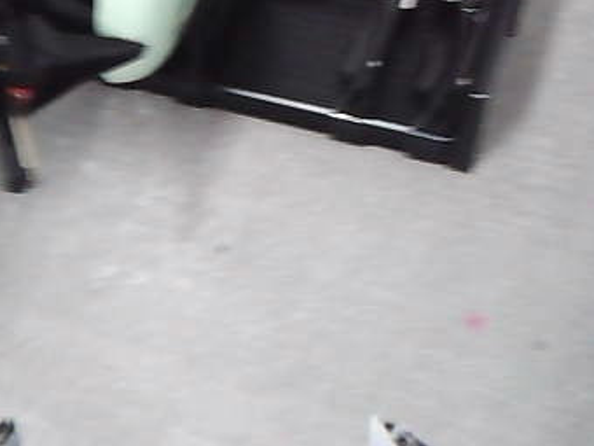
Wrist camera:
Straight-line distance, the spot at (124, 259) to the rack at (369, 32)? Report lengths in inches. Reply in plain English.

Measured in 3D, the distance from the spot at (124, 259) to the rack at (369, 32) is 8.7 in.

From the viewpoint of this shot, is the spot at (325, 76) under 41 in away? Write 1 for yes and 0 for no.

1

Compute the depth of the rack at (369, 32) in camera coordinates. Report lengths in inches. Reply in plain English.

The distance from the camera to the rack at (369, 32) is 21.5 in.

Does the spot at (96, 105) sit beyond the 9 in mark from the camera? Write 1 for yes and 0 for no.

1

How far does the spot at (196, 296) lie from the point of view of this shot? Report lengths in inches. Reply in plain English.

The camera sees the spot at (196, 296) at a depth of 19.3 in.

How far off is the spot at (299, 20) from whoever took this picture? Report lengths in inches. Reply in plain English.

The distance between the lens and the spot at (299, 20) is 22.4 in.

